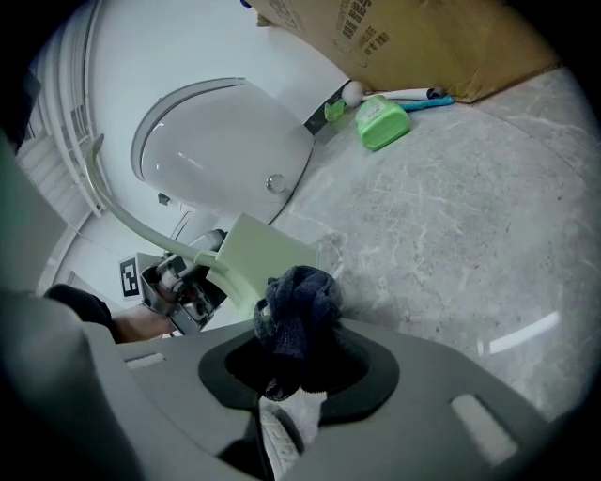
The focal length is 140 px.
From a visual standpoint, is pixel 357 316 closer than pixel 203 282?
Yes

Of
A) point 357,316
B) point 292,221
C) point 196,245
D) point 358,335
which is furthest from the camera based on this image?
point 292,221

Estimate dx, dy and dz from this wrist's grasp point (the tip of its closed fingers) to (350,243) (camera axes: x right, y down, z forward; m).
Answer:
(0.062, -0.051, 0.043)

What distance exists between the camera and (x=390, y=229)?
11.7cm

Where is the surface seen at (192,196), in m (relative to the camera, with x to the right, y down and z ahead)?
(-0.307, -0.129, 0.336)

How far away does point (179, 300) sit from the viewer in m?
0.16

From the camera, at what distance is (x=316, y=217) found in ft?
0.79

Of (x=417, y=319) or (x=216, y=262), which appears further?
(x=216, y=262)

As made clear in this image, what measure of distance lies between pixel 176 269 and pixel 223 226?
102.9 centimetres

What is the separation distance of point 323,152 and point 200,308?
1.690ft

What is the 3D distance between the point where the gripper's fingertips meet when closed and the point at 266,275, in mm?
40

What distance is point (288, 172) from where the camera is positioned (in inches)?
16.65

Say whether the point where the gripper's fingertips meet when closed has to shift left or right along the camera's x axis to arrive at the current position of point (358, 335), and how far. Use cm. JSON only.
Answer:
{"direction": "right", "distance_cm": 3.8}

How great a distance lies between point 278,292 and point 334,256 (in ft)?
0.31

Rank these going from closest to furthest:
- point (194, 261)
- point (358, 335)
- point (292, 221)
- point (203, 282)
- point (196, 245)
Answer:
point (358, 335)
point (194, 261)
point (196, 245)
point (203, 282)
point (292, 221)

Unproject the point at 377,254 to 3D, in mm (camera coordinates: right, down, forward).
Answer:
(69, 11, 118)

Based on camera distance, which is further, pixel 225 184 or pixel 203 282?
pixel 225 184

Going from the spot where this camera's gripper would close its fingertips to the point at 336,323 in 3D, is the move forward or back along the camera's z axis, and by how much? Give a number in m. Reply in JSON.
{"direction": "back", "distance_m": 0.025}

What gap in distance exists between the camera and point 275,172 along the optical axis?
15.48 inches

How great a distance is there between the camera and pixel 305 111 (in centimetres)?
68.5

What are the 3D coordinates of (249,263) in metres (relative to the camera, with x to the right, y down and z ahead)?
(-0.046, 0.019, 0.122)

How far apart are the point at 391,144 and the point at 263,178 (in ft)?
1.06

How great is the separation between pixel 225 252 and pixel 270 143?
434mm

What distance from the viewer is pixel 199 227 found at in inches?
35.51

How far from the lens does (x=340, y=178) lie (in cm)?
24.1

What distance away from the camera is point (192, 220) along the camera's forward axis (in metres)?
0.86

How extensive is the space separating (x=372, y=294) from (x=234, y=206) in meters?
0.40
